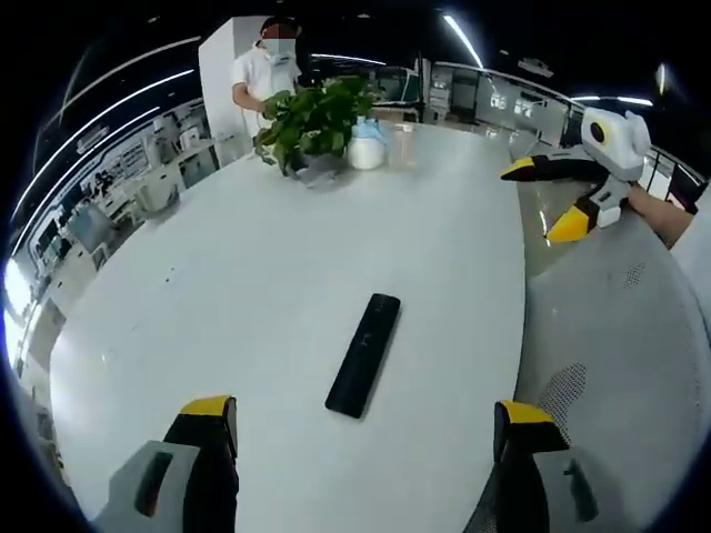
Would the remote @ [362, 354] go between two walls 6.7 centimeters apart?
yes
